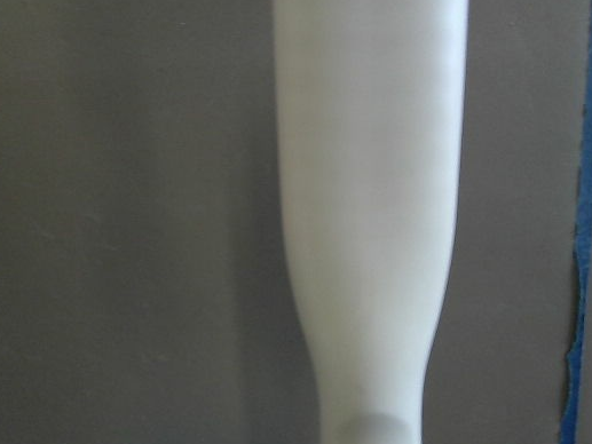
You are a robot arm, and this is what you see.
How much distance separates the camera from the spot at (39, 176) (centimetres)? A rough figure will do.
32
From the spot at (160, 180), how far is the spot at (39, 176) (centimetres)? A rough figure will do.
7
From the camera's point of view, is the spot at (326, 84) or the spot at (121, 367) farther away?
spot at (121, 367)
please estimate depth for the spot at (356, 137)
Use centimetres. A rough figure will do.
13
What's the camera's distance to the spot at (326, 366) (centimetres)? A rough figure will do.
14
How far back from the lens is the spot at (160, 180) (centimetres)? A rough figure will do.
32
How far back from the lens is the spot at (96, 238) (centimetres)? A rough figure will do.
33
